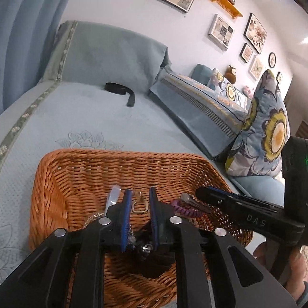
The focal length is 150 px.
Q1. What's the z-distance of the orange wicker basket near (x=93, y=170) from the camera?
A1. The z-distance from the camera to the orange wicker basket near (x=93, y=170) is 18.8 cm.

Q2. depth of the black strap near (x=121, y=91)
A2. Along the camera's viewing axis, the black strap near (x=121, y=91) is 79.6 cm out.

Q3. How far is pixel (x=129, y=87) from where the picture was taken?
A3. The depth at pixel (x=129, y=87) is 90.8 cm.

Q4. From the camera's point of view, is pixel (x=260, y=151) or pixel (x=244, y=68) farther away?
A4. Of pixel (x=244, y=68) and pixel (x=260, y=151), the one sitting further away is pixel (x=244, y=68).

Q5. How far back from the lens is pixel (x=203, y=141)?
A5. In camera coordinates, pixel (x=203, y=141) has a depth of 55.0 cm.

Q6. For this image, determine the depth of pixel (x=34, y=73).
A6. Pixel (x=34, y=73) lies at roughly 54.2 cm from the camera.

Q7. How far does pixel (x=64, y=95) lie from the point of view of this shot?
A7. In camera coordinates, pixel (x=64, y=95) has a depth of 49.6 cm.

